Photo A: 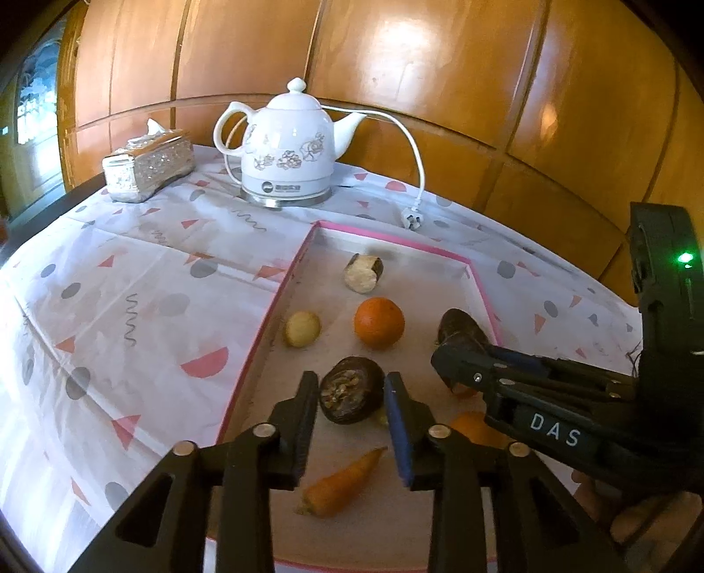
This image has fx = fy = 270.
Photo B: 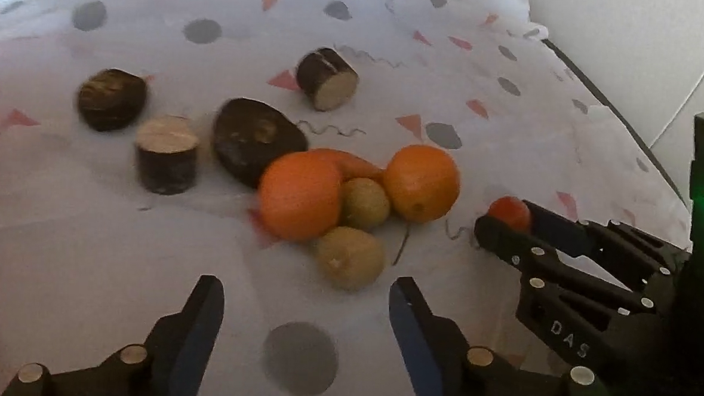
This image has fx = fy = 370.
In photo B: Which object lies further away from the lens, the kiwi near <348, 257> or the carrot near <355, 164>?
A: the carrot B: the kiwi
A
